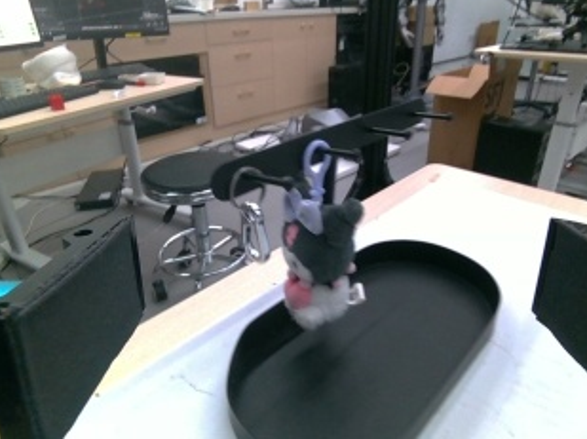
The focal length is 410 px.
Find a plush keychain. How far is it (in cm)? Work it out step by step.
Location: (320, 225)
Opposite edges: (284, 236), (354, 234)
Span in the image = sqrt((354 - 284)^2 + (236 - 234)^2) = 70 px
Actual span: about 5.6 cm
Depth = focal length * actual span / span in the image = 410 * 5.6 / 70 = 32.8 cm
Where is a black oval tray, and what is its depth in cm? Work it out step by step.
Location: (354, 379)
Opposite edges: (240, 340), (485, 340)
Span in the image = 485 - 240 = 245 px
Actual span: about 20.5 cm
Depth = focal length * actual span / span in the image = 410 * 20.5 / 245 = 34.3 cm
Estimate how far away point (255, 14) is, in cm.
276.4
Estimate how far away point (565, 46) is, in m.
1.771
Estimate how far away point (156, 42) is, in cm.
236.8
